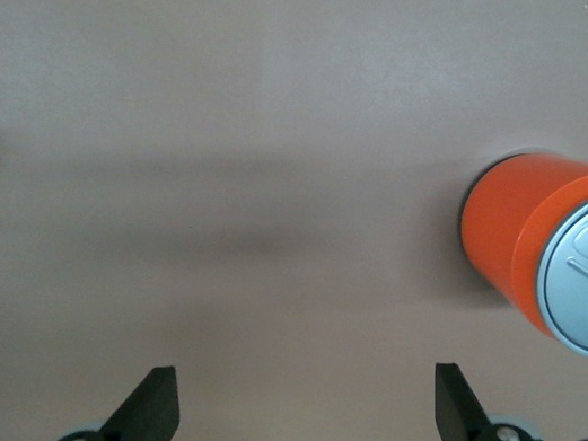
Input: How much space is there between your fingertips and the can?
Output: 12.4 inches
